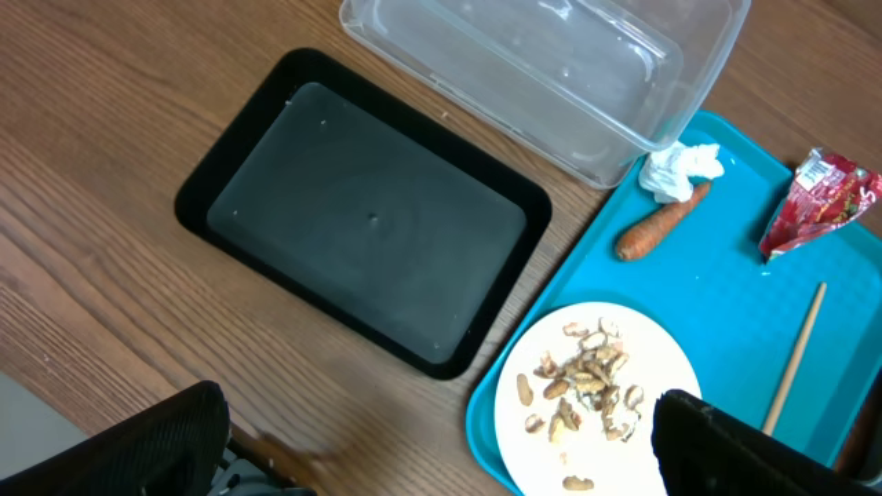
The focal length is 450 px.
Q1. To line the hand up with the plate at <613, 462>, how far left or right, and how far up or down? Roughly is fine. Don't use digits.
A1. Fifteen centimetres to the right, twenty-six centimetres down

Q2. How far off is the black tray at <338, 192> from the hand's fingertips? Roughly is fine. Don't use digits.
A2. Thirty-three centimetres

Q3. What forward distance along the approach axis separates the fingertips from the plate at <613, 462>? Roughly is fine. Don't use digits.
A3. Nineteen centimetres

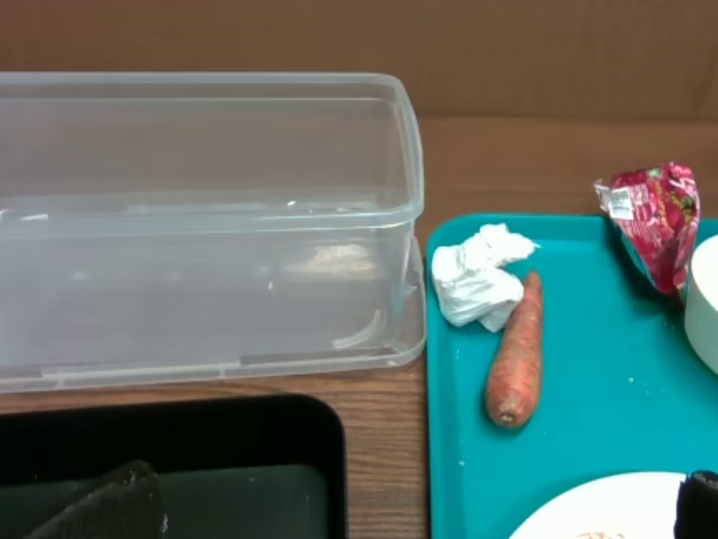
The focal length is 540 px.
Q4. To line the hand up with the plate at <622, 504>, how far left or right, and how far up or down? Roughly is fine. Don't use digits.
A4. Nine centimetres to the right, eleven centimetres down

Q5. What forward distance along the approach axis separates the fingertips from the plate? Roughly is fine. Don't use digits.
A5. Ten centimetres

